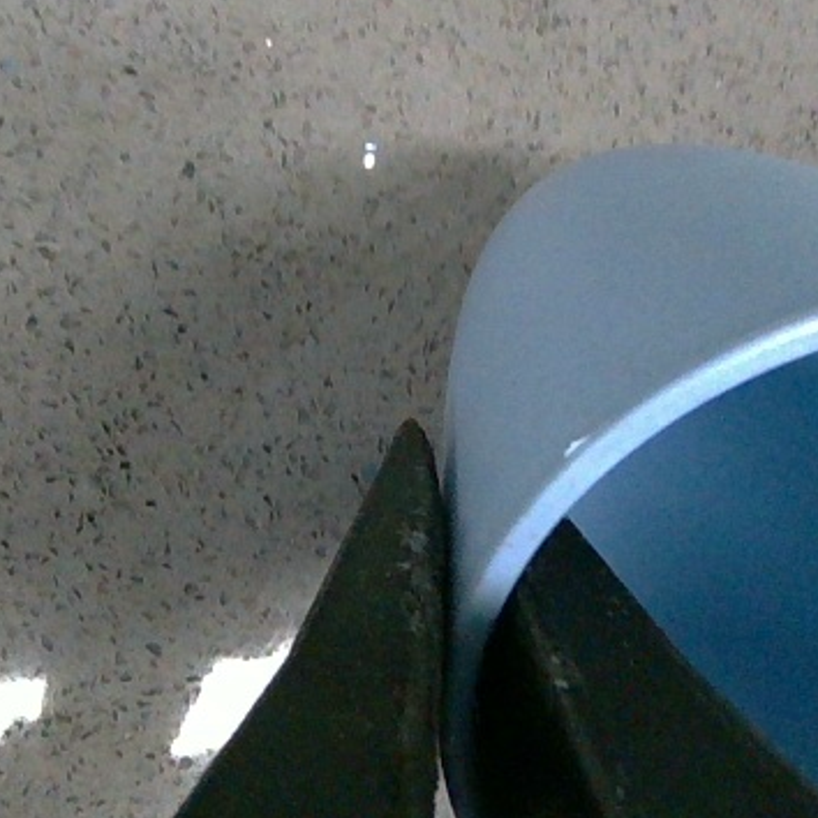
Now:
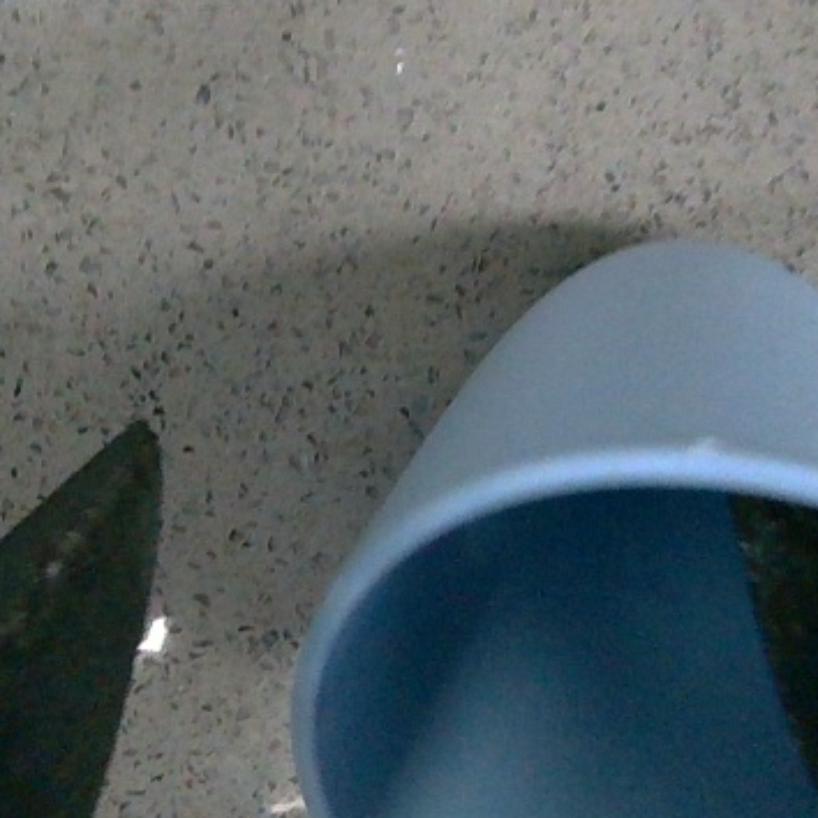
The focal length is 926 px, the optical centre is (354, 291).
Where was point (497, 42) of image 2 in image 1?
[457, 145]
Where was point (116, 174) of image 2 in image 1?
[101, 238]
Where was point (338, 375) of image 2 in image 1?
[296, 440]
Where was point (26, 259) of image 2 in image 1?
[8, 313]
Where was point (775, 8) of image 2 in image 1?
[699, 134]
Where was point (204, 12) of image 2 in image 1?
[194, 95]
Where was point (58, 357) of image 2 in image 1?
[33, 407]
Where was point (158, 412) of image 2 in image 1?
[124, 466]
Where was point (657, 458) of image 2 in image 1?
moved
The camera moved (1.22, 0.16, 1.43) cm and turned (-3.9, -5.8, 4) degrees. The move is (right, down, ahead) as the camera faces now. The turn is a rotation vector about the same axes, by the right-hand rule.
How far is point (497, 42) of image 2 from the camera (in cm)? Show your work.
In image 1: (457, 145)
Lens distortion: small
Corrected for the turn = (457, 145) rotated by (3.9, 5.8, -4) degrees = (542, 66)
Parallax in x = 542 - 497 = 45 px
Pixels from centre = 542 - 354 = 188 px
Depth = (focal length * move right - pixels from centre * move ahead) / parallax = (926 * 1.22 - 188 * 1.43) / 45 = (1129.72 - 268.84) / 45 = 860.88 / 45 = 19.1 cm
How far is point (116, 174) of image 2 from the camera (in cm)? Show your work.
In image 1: (101, 238)
Lens distortion: small
Corrected for the turn = (101, 238) rotated by (3.9, 5.8, -4) degrees = (193, 191)
Parallax in x = 193 - 116 = 77 px
Pixels from centre = 193 - 354 = -161 px
Depth = (focal length * move right - pixels from centre * move ahead) / parallax = (926 * 1.22 - (-161) * 1.43) / 77 = (1129.72 - (-230.23)) / 77 = 1359.95 / 77 = 17.7 cm
